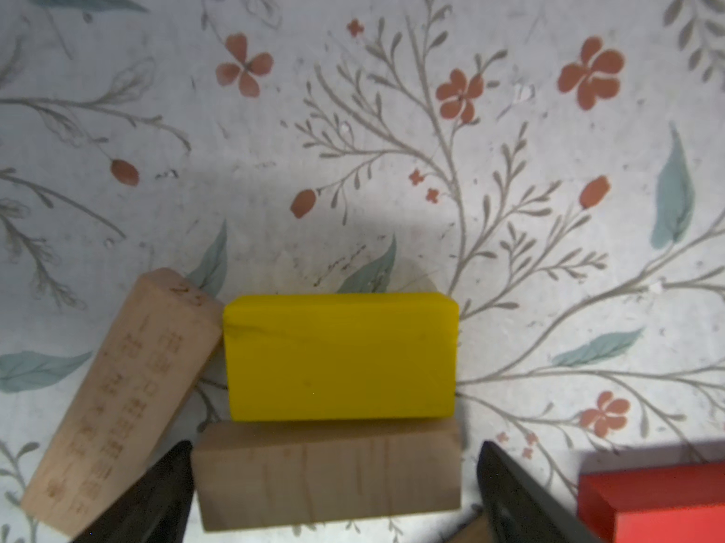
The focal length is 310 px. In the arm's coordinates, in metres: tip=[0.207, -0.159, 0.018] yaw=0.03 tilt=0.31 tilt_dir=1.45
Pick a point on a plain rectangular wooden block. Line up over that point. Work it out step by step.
Plain rectangular wooden block: at (326, 486)
Spot straight below the gripper: (335, 457)
Offset right in the picture ≈ -0.003 m
Offset up in the picture ≈ -0.001 m
Picture right, in the arm's axes = (cos(yaw), sin(yaw)) = (cos(0.03), sin(0.03)) = (1.000, 0.030)
Picture up, in the arm's axes = (-sin(yaw), cos(yaw)) = (-0.030, 1.000)
Move = offset right × picture right + offset up × picture up = -0.003 × (1.000, 0.030) + (-0.001) × (-0.030, 1.000) = (-0.003, -0.001) m
New position = tip + move = (0.207, -0.159) + (-0.003, -0.001) = (0.204, -0.160) m
Length of the move = √((-0.003)² + (-0.001)²) = 0.003 m
Lined up already (within 0.02 m)? 0.003 < 0.02, so yes
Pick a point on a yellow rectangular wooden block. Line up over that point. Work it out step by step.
Yellow rectangular wooden block: at (341, 357)
Spot straight below the gripper: (335, 457)
Offset right in the picture ≈ 0.001 m
Offset up in the picture ≈ 0.034 m
Picture right, in the arm's axes = (cos(yaw), sin(yaw)) = (cos(0.03), sin(0.03)) = (1.000, 0.030)
Picture up, in the arm's axes = (-sin(yaw), cos(yaw)) = (-0.030, 1.000)
Move = offset right × picture right + offset up × picture up = 0.001 × (1.000, 0.030) + 0.034 × (-0.030, 1.000) = (0.000, 0.034) m
New position = tip + move = (0.207, -0.159) + (0.000, 0.034) = (0.207, -0.125) m
Length of the move = √(0.000² + 0.034²) = 0.034 m
Lined up already (within 0.02 m)? 0.034 ≥ 0.02, so no
